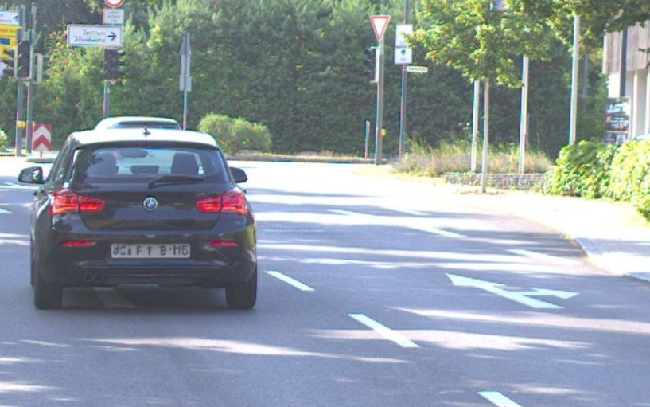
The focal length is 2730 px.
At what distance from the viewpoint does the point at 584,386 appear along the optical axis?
16.0m

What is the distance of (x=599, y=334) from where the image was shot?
1994cm

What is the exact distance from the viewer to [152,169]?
2103cm

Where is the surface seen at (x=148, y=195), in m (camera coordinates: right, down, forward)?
(-1.34, -0.06, 20.62)

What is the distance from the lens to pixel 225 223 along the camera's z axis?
2101 centimetres

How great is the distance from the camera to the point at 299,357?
1769 centimetres

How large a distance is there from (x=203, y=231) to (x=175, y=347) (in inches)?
104

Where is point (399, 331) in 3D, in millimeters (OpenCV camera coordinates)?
(546, 923, 19833)

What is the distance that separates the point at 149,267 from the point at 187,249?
1.14 feet

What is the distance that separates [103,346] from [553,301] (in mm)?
6049

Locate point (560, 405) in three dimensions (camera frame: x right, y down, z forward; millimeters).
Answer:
(1278, 1087, 14835)

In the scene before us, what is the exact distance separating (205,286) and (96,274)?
0.85 m

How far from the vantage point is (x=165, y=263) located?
813 inches

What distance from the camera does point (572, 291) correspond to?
81.3ft

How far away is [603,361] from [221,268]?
13.9ft

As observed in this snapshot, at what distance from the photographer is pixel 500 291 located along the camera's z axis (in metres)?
24.8

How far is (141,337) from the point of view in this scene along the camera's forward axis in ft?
62.0
